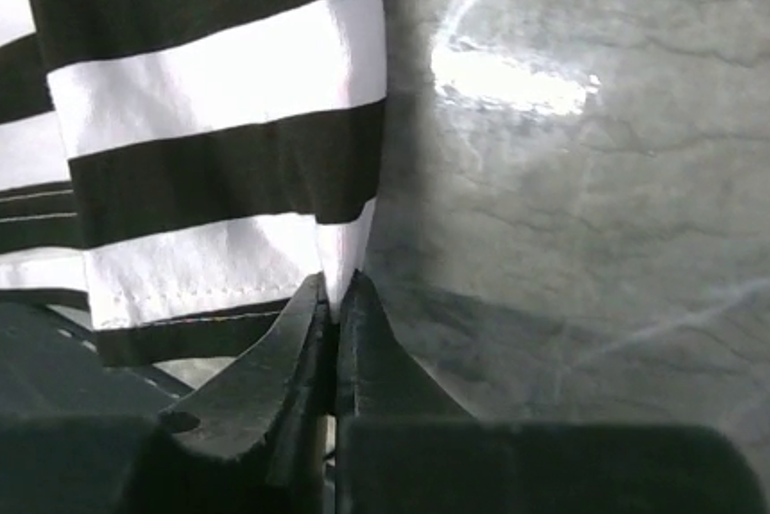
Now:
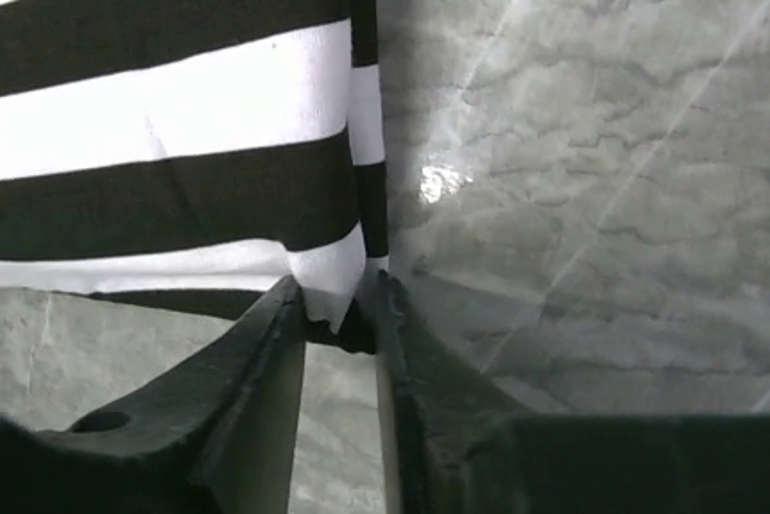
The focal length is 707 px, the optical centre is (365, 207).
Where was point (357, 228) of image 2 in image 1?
moved
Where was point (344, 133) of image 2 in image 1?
moved
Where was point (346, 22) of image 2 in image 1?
moved
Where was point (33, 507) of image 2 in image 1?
on the gripper
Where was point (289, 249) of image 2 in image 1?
moved
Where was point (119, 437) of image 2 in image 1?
on the gripper
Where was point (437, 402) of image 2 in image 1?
on the gripper
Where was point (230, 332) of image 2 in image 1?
on the gripper
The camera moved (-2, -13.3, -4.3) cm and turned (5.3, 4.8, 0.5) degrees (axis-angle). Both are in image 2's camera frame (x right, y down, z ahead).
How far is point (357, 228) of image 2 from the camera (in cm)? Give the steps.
Match in image 1: it moved, so can't triangulate
Estimated depth ≈ 13.7 cm
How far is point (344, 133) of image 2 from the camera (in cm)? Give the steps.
Match in image 1: it moved, so can't triangulate
Estimated depth ≈ 12.9 cm
